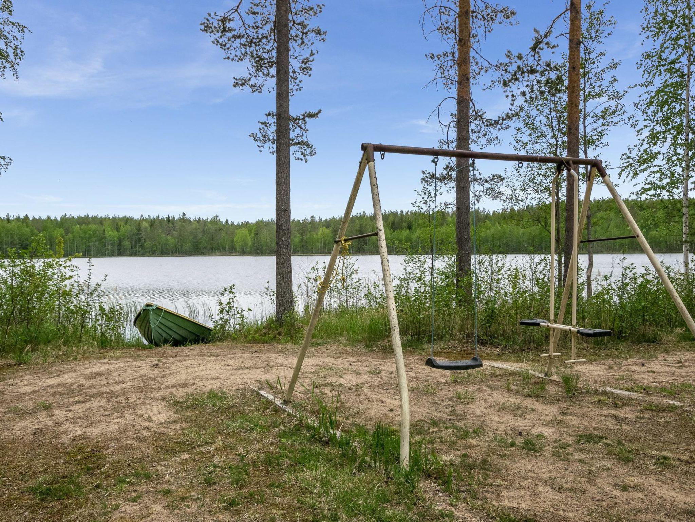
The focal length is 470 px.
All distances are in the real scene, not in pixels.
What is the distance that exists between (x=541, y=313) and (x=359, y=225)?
34685mm

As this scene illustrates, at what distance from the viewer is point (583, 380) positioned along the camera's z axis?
18.3 feet

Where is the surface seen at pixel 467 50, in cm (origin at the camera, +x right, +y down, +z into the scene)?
(237, -415, 934)

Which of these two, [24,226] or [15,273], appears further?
[24,226]

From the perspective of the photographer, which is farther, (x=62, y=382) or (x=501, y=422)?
(x=62, y=382)

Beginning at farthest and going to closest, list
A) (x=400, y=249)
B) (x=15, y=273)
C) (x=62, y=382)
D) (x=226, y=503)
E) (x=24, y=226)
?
(x=24, y=226) → (x=400, y=249) → (x=15, y=273) → (x=62, y=382) → (x=226, y=503)

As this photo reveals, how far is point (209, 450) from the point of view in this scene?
3.55 meters

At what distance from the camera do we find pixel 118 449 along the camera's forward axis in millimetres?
3621

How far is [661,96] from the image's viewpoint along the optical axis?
11.5 meters

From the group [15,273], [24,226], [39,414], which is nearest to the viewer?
[39,414]

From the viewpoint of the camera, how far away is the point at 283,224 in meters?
9.34

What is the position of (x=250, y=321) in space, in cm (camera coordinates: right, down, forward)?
(-227, 142, 1114)

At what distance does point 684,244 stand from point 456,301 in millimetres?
6551

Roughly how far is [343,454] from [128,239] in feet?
244

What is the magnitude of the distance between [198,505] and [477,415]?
103 inches

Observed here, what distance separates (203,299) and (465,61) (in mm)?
11660

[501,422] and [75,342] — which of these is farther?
[75,342]

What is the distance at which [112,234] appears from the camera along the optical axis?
68500mm

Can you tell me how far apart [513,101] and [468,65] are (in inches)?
66.7

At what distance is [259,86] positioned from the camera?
10375mm

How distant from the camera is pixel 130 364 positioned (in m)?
6.60

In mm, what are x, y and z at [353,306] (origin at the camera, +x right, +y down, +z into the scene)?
(141, 1021, 10664)

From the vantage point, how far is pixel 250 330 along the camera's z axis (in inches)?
378
